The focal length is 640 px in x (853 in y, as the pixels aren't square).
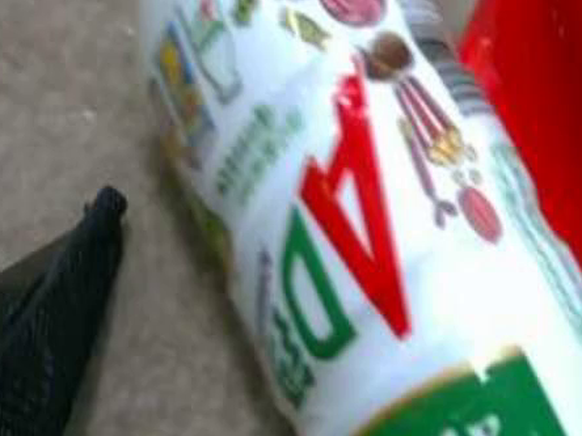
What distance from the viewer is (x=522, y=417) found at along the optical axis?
81mm

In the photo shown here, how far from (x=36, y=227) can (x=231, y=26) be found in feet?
0.159

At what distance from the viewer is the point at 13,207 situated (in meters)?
0.122

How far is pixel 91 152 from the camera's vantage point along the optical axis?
129 mm

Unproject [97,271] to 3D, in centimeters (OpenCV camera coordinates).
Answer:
(-3.3, 0.7, 11.4)

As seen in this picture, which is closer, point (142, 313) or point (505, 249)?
point (505, 249)

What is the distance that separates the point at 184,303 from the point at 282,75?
1.71 inches

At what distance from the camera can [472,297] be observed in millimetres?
86

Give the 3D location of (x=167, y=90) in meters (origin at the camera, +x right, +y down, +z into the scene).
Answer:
(-0.021, -0.016, 0.111)

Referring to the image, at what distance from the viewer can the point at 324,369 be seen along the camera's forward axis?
0.309 ft

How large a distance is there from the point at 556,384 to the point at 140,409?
0.072m

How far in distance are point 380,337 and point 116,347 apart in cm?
5.4

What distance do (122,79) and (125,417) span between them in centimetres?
5.3

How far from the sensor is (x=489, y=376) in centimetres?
8.3

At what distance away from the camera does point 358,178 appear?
92 millimetres

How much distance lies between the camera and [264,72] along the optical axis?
0.327 feet

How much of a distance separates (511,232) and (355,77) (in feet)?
0.094

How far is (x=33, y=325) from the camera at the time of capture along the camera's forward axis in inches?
3.56

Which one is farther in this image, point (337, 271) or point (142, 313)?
point (142, 313)

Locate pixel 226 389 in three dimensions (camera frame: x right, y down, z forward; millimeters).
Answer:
(-12, 24, 122)
